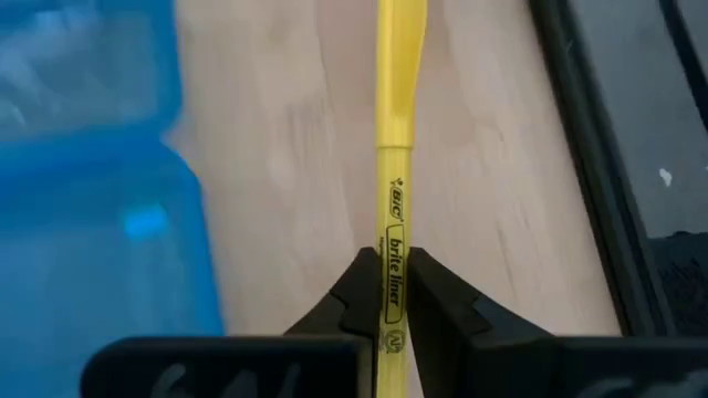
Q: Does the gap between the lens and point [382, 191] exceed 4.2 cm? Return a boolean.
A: true
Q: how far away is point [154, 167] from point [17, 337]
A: about 12.2 cm
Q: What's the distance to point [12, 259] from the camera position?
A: about 21.4 cm
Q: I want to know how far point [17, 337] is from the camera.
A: about 20.6 cm
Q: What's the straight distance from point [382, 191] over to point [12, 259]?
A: about 25.0 cm
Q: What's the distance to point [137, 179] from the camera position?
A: about 22.8 cm
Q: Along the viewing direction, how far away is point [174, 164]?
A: about 23.2 cm
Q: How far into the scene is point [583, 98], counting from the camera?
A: about 24.8 cm
